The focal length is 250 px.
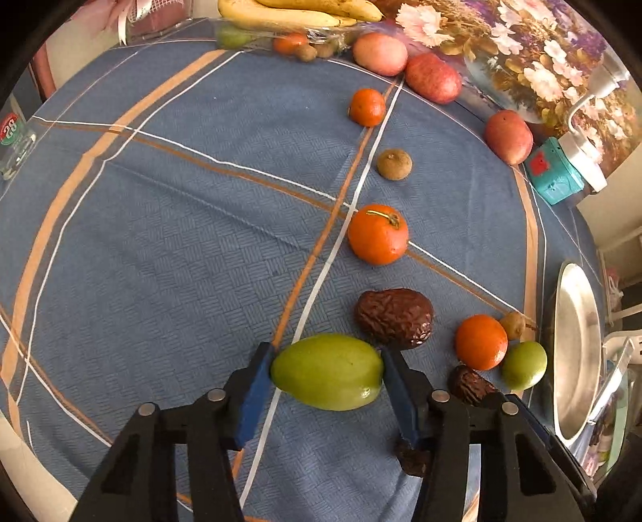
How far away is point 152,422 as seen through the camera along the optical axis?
5.5 centimetres

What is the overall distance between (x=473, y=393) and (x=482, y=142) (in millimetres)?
302

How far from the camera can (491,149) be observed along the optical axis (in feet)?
0.79

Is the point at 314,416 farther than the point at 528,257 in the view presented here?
No

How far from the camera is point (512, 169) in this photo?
0.24 m

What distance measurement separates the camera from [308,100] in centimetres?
18.1

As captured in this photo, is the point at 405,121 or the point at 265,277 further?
the point at 405,121

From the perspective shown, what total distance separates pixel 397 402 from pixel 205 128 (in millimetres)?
219

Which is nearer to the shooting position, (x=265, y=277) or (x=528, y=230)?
(x=265, y=277)

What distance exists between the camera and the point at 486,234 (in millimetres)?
187

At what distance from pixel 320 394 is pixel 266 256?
0.08 metres

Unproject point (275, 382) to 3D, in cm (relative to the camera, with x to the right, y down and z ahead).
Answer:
(-2.3, 4.6, 10.6)

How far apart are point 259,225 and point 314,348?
8.1cm

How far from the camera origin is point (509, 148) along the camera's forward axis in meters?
0.21

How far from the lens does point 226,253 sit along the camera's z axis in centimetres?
13.2

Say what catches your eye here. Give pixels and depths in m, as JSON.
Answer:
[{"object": "green fruit", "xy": [327, 372], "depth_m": 0.096}, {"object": "worktop", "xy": [161, 241], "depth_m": 0.123}]

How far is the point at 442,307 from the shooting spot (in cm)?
15.6

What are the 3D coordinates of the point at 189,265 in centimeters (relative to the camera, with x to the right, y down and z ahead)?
(-7.7, -1.0, 12.5)
